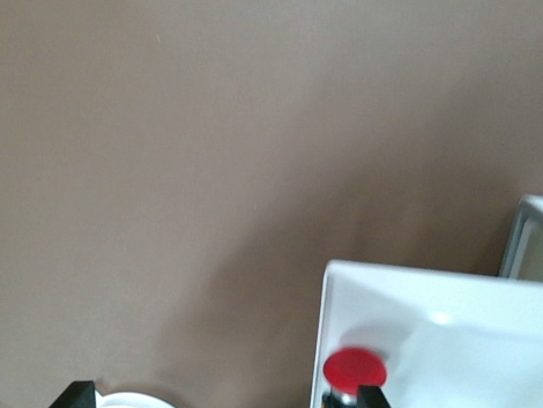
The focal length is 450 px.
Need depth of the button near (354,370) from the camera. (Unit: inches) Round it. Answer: 10 inches or so.
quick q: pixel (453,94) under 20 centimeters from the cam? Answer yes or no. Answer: No
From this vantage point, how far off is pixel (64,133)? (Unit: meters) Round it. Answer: Depth: 0.42 meters.
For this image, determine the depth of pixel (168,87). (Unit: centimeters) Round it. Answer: About 39 centimeters.
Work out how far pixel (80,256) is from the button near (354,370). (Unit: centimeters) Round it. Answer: Straight line: 32 centimeters.
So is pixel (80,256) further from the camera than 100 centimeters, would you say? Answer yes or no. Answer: No
